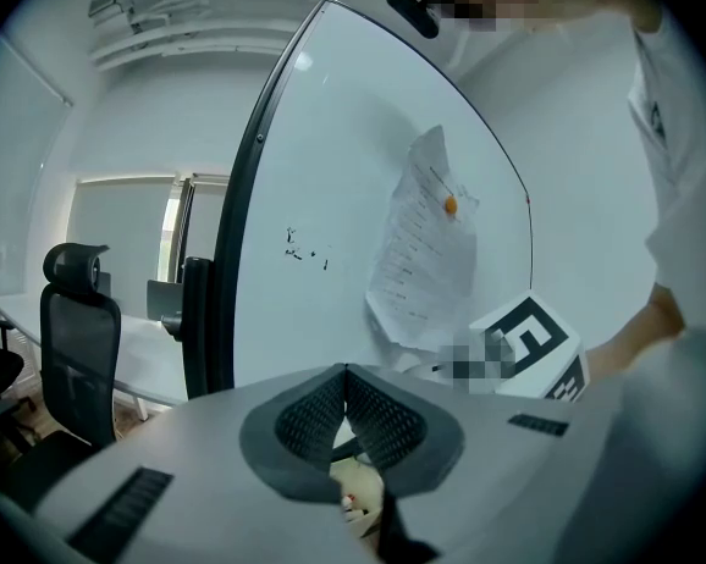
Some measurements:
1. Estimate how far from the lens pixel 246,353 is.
Around 13.9 centimetres.
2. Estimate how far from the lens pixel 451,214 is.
Around 27.6 centimetres.
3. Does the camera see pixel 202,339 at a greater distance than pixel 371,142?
Nope.
